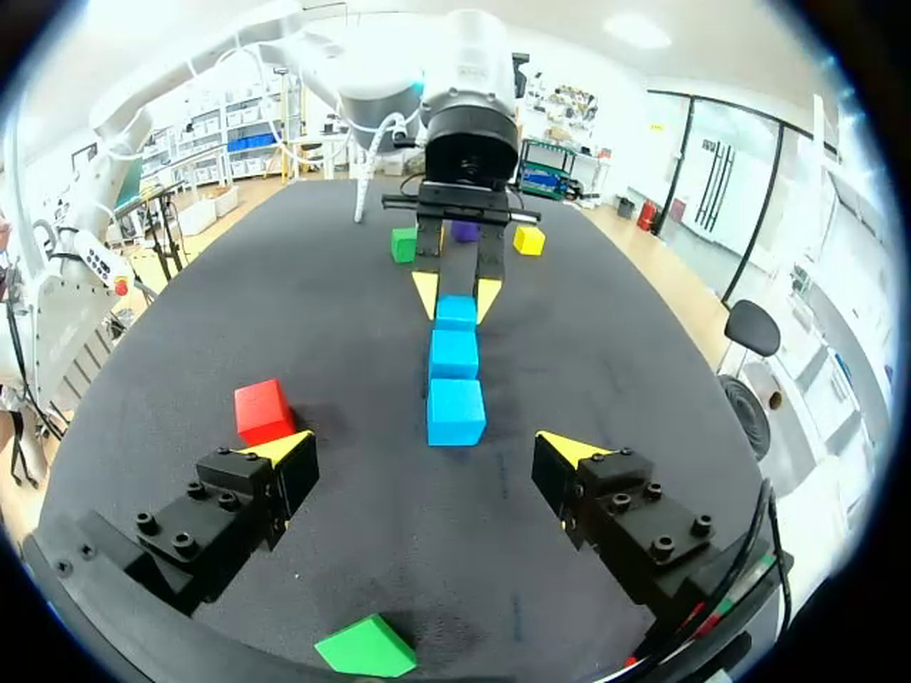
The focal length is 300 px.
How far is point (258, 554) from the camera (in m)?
0.104
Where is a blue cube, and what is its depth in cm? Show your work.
Position in the image: (457, 419)
Edges: (427, 412), (484, 412)
Size in the image = 484 - 427 = 57 px
True size ≈ 3.1 cm
Distance = focal length · true size / size in the image = 300 · 3.1 / 57 = 16.3 cm
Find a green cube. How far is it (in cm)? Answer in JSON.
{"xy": [403, 235], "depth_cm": 32.0}
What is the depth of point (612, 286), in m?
0.354
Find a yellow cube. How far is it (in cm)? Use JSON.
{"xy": [530, 238], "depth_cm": 37.0}
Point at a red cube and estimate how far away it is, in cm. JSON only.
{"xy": [261, 406], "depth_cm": 14.3}
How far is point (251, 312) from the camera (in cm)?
24.6
